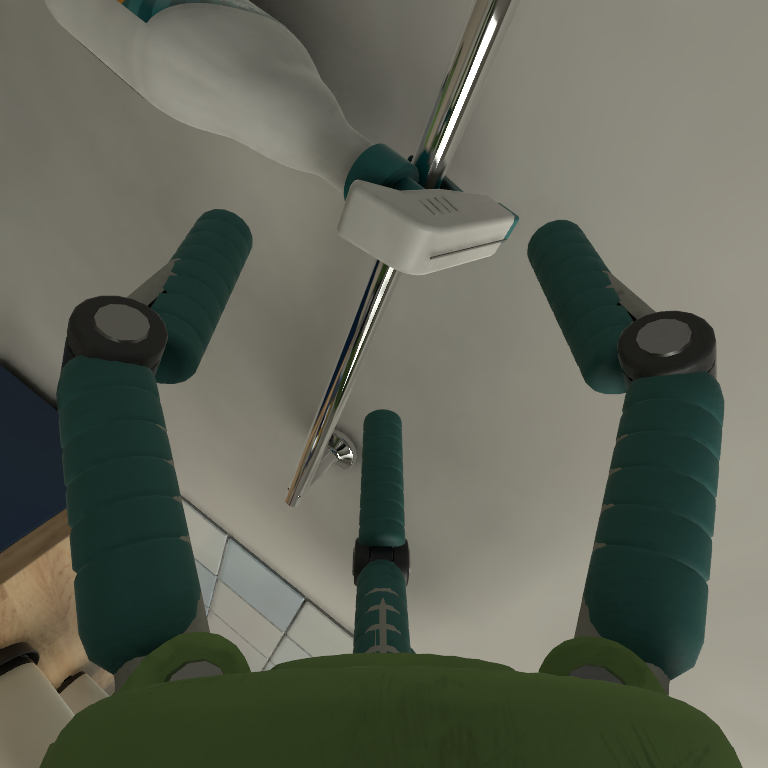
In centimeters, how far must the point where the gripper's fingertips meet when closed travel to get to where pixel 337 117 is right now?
14.6

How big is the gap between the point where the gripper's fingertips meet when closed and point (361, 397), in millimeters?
298

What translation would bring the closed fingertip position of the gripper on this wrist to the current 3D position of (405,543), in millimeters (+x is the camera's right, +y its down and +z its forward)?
(5, 63, 7)

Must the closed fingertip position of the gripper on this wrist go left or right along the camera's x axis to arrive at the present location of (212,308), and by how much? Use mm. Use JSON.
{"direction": "left", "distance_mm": 35}

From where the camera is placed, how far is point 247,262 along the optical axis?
1.356 feet

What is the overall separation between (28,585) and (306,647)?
410mm

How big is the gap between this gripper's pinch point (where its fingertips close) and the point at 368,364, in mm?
273

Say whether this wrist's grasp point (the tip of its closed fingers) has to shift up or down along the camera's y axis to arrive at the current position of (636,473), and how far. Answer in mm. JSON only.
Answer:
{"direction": "down", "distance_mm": 29}

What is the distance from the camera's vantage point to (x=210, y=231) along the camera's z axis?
10.2 centimetres

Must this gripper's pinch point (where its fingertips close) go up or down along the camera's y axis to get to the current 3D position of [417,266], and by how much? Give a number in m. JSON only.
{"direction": "up", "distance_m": 0.033}

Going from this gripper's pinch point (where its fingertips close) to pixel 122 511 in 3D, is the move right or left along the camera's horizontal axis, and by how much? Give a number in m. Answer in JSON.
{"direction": "left", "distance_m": 0.034}

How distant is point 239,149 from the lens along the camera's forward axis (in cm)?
36.0

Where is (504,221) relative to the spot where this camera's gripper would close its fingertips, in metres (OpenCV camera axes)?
(0.057, -0.062, 0.091)

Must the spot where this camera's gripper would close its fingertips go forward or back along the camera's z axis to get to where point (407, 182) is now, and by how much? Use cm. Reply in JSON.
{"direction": "forward", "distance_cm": 7.8}

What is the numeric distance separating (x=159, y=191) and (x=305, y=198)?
168mm

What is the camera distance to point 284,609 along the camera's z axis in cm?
71.8

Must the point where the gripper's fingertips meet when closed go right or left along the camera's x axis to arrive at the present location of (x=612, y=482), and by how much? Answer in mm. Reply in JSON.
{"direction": "right", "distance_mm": 33}

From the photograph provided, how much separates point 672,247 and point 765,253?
4.2 cm

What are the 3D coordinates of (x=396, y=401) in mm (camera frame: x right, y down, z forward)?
(11, 16, 407)

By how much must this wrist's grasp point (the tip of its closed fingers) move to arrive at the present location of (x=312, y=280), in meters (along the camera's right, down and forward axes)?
(-0.061, -0.071, 0.258)
